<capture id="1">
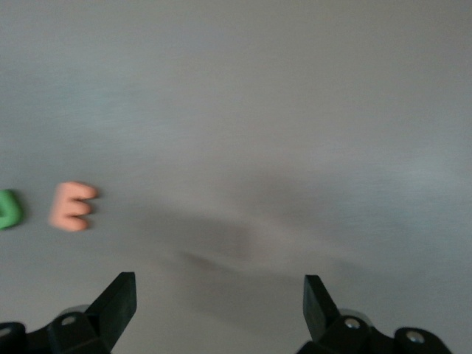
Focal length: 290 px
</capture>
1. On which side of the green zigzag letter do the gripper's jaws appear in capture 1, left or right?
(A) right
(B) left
A
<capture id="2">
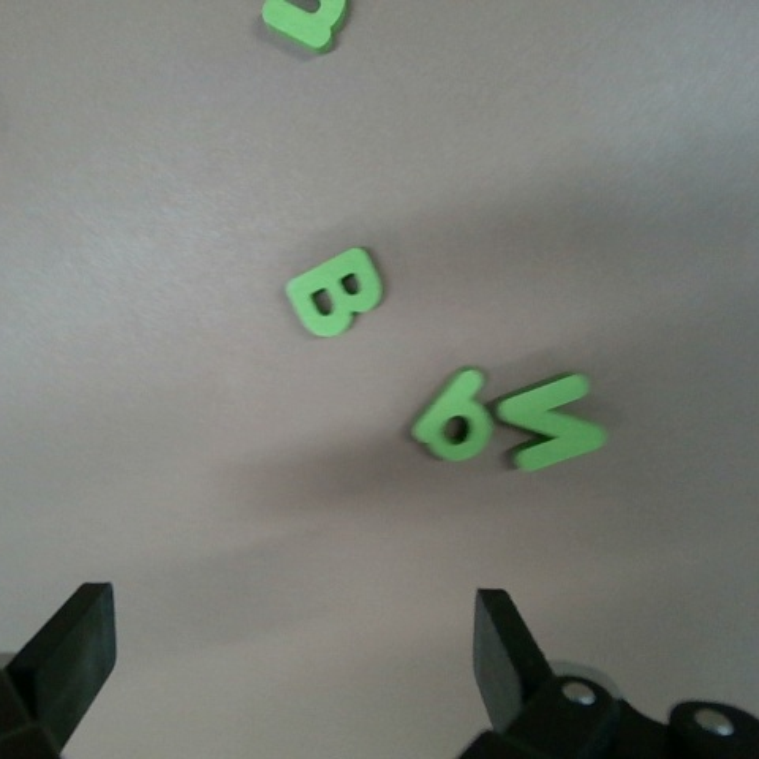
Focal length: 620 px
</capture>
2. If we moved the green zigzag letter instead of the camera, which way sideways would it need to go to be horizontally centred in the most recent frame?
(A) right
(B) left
B
